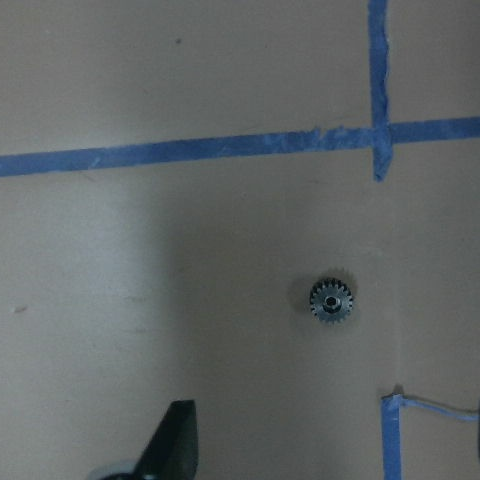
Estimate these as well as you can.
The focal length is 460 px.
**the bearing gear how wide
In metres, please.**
around 0.021 m

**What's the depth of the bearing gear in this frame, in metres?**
around 0.235 m

